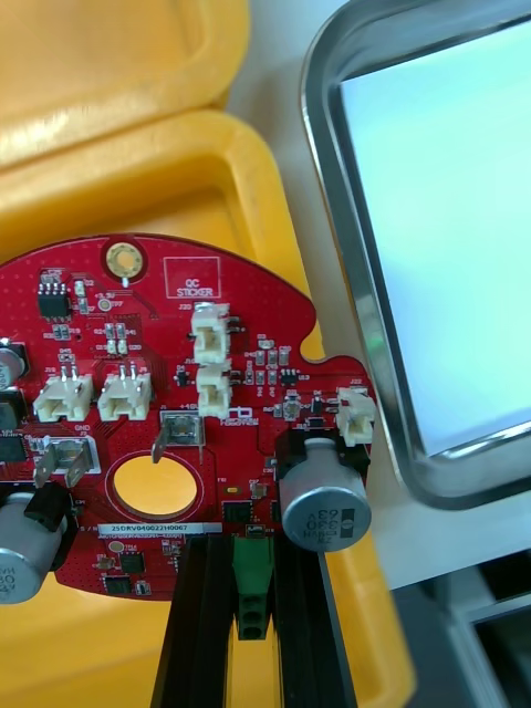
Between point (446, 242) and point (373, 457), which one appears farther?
point (373, 457)

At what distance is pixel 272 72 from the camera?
0.666 feet

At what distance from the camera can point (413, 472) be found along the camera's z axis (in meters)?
0.239

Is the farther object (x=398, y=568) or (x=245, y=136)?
(x=398, y=568)

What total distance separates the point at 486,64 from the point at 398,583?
0.307 m

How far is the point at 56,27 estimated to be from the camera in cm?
19.2

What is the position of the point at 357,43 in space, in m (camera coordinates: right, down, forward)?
(0.044, -0.128, 0.184)

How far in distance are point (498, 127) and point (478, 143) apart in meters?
0.012

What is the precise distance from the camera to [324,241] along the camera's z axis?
22.5cm

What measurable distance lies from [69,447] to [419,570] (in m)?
0.276

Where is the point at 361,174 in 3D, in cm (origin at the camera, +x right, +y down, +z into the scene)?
(5.3, -8.4, 21.6)

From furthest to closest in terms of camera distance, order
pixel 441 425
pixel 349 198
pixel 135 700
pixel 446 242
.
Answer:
pixel 135 700
pixel 441 425
pixel 446 242
pixel 349 198

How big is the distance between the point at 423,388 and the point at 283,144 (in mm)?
153

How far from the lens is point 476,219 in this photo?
22.6 centimetres

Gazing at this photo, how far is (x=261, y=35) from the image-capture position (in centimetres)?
19.9

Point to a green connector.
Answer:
(251, 580)

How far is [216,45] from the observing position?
0.141m

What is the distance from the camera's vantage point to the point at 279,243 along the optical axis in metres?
0.159
